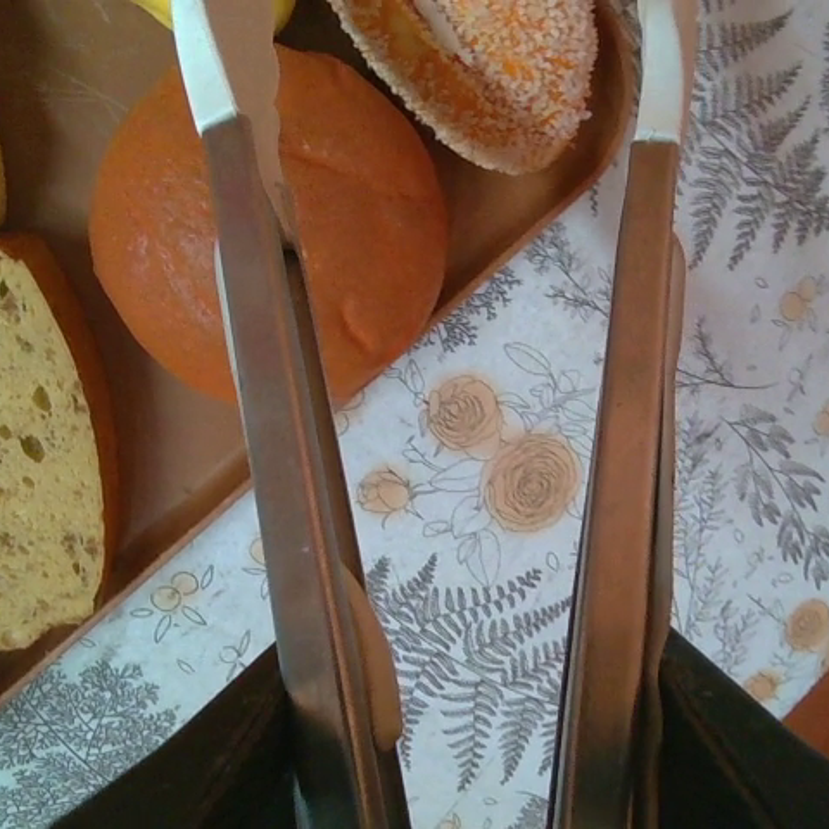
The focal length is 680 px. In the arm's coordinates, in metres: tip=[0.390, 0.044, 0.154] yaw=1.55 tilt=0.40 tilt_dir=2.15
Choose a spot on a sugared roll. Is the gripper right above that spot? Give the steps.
Sugared roll: at (475, 69)
Going straight down, the gripper lands at: (474, 646)
Gap right in the picture ≈ 0.035 m
Gap up in the picture ≈ 0.098 m
Picture right, in the arm's axes = (cos(yaw), sin(yaw)) = (cos(1.55), sin(1.55)) = (0.021, 1.000)
Picture up, in the arm's axes = (-sin(yaw), cos(yaw)) = (-1.000, 0.021)
Move = gap right * picture right + gap up * picture up = 0.035 * (0.021, 1.000) + 0.098 * (-1.000, 0.021) = (-0.097, 0.037) m
Goal = tip + move = (0.390, 0.044) + (-0.097, 0.037) = (0.293, 0.081) m
Distance to move = sqrt((-0.097)^2 + 0.037^2) = 0.104 m
Lined up (within 0.02 m)? 0.104 >= 0.02, so no
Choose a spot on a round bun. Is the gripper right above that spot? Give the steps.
Round bun: at (358, 216)
Going straight down, the gripper lands at: (474, 646)
Gap right in the picture ≈ 0.004 m
Gap up in the picture ≈ 0.063 m
Picture right, in the arm's axes = (cos(yaw), sin(yaw)) = (cos(1.55), sin(1.55)) = (0.021, 1.000)
Picture up, in the arm's axes = (-sin(yaw), cos(yaw)) = (-1.000, 0.021)
Move = gap right * picture right + gap up * picture up = 0.004 * (0.021, 1.000) + 0.063 * (-1.000, 0.021) = (-0.063, 0.005) m
Goal = tip + move = (0.390, 0.044) + (-0.063, 0.005) = (0.327, 0.049) m
Distance to move = sqrt((-0.063)^2 + 0.005^2) = 0.063 m
Lined up (within 0.02 m)? 0.063 >= 0.02, so no
